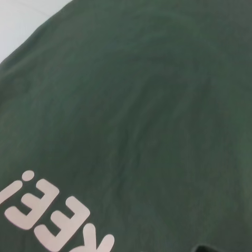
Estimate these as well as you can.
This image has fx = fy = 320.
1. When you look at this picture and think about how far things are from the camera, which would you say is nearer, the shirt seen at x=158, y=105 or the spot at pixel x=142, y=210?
spot at pixel x=142, y=210
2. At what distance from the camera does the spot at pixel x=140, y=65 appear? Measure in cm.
45.2
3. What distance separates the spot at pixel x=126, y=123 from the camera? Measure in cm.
39.3
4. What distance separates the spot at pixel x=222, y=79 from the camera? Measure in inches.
16.4
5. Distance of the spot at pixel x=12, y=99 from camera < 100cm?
Yes
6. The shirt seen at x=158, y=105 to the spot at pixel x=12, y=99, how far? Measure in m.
0.201
